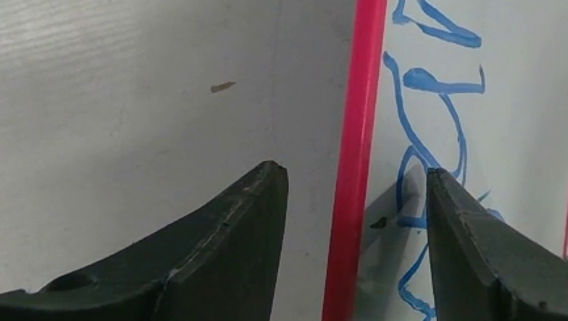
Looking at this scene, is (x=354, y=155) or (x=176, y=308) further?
(x=354, y=155)

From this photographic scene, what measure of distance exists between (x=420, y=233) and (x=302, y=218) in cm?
16.2

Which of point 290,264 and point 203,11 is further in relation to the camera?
point 290,264

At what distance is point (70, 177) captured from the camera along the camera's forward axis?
0.27 m

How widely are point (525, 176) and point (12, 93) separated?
224 mm

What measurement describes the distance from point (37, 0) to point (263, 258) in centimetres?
18.7

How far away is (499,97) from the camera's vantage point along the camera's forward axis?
20.2 cm

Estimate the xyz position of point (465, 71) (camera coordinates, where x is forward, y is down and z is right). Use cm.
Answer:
(17.4, -2.8, 5.8)

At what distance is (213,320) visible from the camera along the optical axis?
91 mm

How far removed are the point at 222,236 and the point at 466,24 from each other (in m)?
0.11

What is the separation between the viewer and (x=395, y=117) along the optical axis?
0.14 meters

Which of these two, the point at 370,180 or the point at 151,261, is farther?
the point at 370,180

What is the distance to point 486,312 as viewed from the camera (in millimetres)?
64

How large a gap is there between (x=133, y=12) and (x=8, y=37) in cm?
5.1

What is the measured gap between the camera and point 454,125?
0.562ft

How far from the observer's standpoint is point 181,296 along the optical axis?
77 millimetres

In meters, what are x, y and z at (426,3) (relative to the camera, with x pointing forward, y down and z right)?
(0.149, -0.043, 0.039)

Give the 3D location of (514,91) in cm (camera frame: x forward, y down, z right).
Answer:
(21.7, -2.8, 9.3)

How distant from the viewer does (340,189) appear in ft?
0.43

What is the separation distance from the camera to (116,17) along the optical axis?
268mm

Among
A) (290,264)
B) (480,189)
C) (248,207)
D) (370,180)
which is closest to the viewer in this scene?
(248,207)

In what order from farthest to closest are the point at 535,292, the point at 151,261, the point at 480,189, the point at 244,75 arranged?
the point at 244,75
the point at 480,189
the point at 151,261
the point at 535,292

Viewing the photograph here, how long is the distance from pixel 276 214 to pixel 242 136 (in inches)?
6.33
